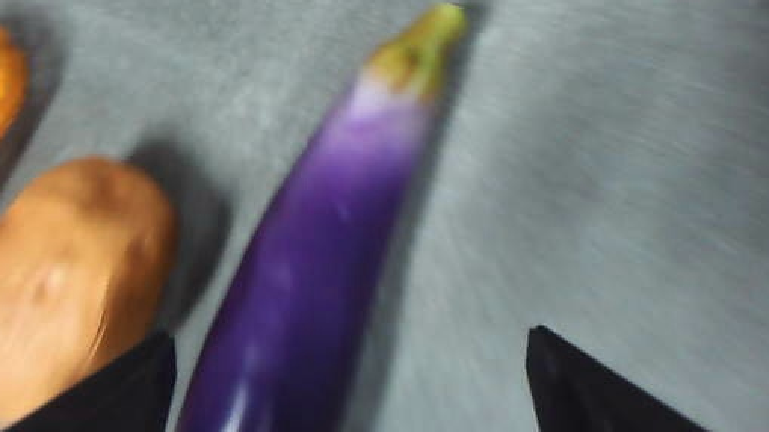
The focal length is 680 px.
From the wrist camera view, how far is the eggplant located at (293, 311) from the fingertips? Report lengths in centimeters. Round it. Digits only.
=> 8
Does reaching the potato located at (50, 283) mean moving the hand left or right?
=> left
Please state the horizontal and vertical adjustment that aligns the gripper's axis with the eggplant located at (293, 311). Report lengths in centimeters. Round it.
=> 2 left / 3 down
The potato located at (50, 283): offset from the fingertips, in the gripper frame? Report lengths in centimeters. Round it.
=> 9 left / 3 down / 8 forward
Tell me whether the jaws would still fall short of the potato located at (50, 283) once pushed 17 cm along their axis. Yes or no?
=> No.
